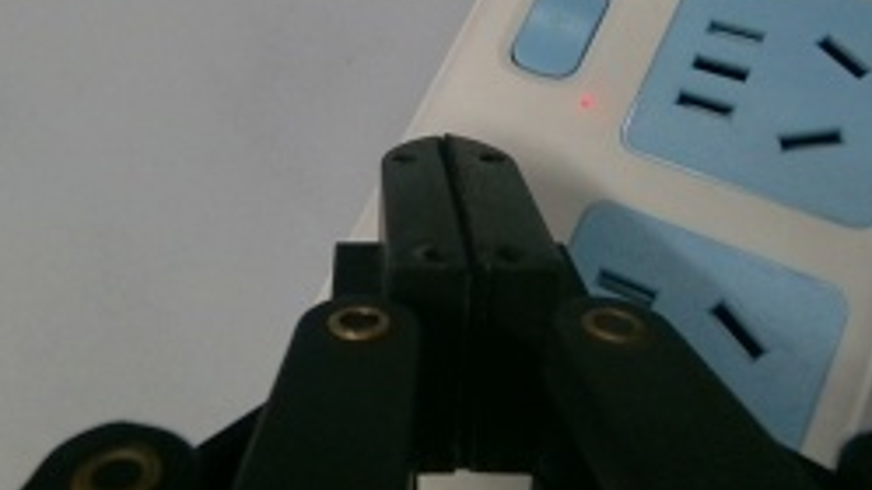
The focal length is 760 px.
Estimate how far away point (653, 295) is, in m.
0.10
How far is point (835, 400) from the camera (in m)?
0.09
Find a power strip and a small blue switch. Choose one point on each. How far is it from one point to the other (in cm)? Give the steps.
Power strip: at (716, 57), depth ≈ 11.2 cm
Small blue switch: at (569, 12), depth ≈ 12.3 cm
Gap in the image plane ≈ 2.1 cm
Depth gap = 12.3 - 11.2 = 1.1 cm
Distance = sqrt(gap in the image plane^2 + depth gap^2) = sqrt(2.1^2 + 1.1^2) = 2.4 cm
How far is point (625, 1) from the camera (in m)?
0.12
